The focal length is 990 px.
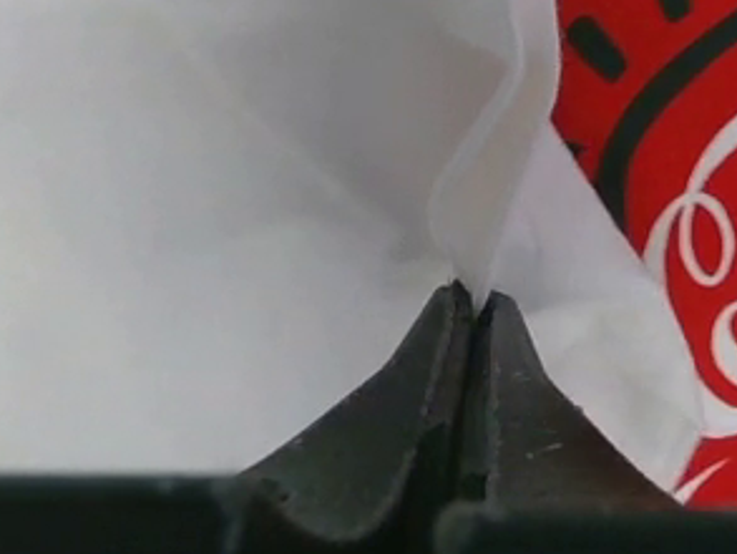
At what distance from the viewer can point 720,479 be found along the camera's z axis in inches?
10.14

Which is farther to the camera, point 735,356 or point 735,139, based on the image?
point 735,356

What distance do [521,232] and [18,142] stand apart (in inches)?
3.33

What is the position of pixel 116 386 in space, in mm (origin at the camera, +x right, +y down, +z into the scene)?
(-43, 19, 181)

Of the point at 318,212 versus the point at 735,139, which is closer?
the point at 318,212

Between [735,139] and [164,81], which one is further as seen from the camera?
[735,139]

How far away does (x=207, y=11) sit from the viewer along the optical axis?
0.148m

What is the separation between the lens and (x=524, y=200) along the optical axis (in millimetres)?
177

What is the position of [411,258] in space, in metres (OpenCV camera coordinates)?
(0.008, -0.004, 0.181)

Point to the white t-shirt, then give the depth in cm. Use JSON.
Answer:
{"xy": [222, 86], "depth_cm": 15.6}

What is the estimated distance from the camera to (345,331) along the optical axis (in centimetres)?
18.7

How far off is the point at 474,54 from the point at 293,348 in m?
0.064

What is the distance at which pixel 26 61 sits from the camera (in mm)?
146

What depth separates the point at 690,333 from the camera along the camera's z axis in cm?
22.1

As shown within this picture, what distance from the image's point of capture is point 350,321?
186 mm

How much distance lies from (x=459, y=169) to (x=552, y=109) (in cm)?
2.2

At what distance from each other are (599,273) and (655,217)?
0.017 m

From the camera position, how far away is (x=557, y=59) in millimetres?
165
